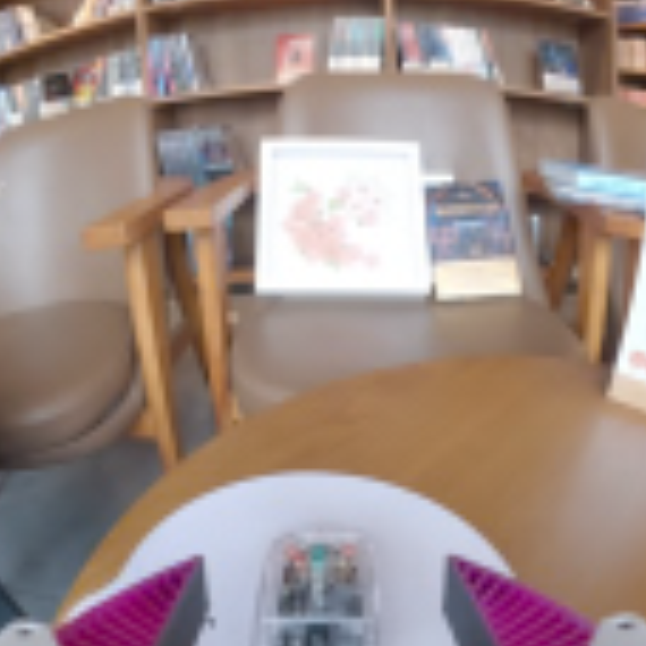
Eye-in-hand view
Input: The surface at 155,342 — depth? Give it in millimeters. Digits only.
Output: 742
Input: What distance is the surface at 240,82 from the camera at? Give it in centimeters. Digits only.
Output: 188.9
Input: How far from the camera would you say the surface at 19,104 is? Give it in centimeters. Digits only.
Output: 164.3
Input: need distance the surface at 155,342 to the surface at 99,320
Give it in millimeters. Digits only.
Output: 184
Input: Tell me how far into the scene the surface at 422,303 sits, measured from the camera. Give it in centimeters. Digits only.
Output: 82.7
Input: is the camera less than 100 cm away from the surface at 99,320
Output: yes
